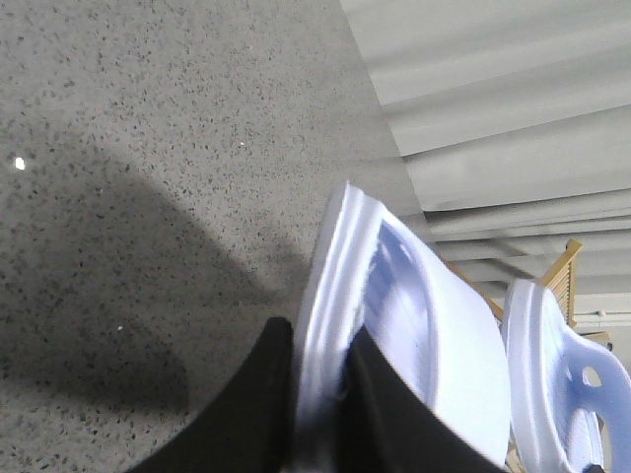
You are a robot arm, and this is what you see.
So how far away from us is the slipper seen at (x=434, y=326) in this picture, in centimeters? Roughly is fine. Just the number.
14
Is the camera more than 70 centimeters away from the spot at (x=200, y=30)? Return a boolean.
false
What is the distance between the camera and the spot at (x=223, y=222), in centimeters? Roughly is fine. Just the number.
31
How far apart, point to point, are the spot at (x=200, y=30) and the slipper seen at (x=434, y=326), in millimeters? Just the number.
247
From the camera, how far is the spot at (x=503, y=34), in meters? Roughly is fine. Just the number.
0.62
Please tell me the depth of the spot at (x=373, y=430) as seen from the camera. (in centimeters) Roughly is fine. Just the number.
7
